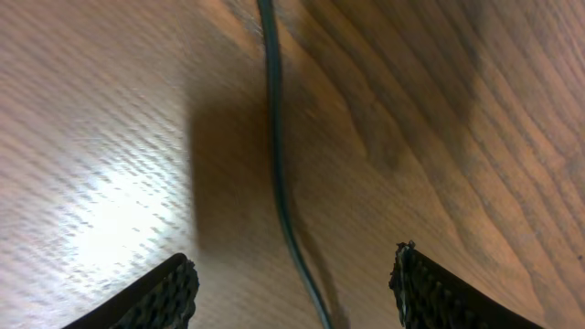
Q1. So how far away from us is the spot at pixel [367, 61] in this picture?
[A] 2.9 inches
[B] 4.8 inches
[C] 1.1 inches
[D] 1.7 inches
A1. [B]

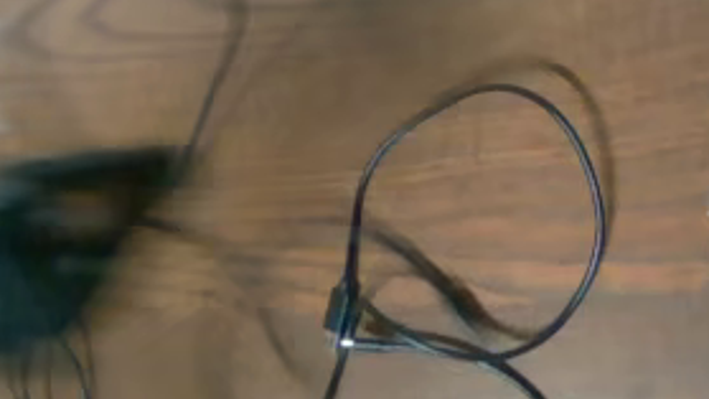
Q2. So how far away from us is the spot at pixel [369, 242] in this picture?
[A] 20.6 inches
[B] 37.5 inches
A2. [A]

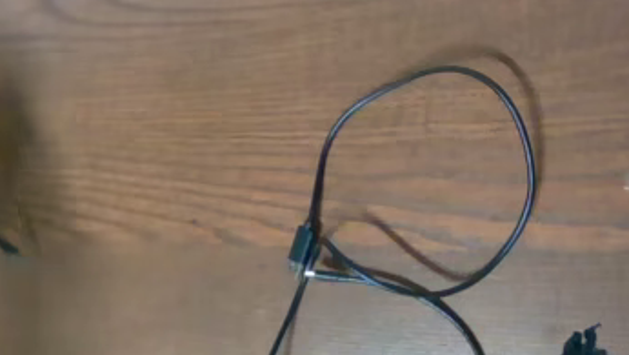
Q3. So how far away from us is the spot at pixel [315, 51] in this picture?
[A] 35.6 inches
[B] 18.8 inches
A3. [B]

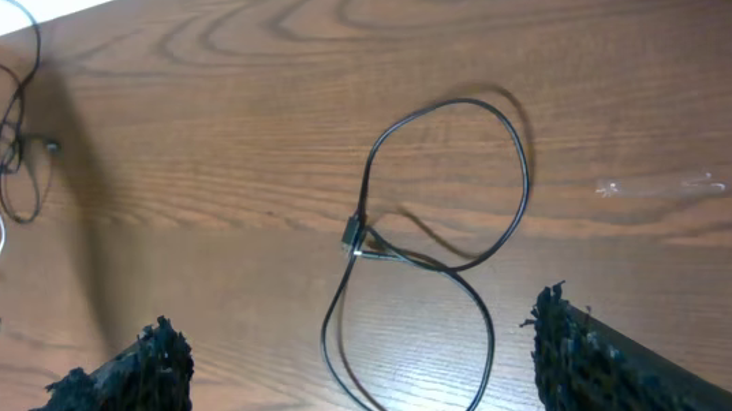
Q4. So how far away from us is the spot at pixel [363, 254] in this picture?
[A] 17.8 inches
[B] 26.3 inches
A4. [A]

